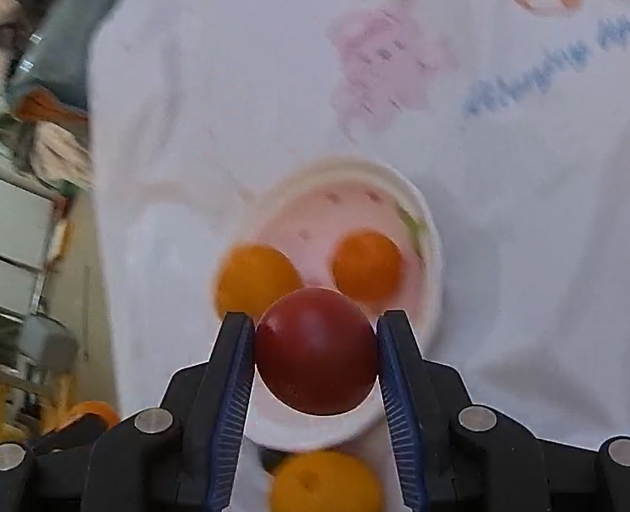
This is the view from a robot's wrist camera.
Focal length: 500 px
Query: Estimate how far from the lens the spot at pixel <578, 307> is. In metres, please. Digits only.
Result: 0.211
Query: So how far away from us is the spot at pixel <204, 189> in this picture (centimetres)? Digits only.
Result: 46.5
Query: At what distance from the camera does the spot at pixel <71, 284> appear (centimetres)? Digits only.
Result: 209.6
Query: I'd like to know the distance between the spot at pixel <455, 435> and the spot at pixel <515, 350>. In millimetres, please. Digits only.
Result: 165
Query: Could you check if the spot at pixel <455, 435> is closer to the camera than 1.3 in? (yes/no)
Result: No
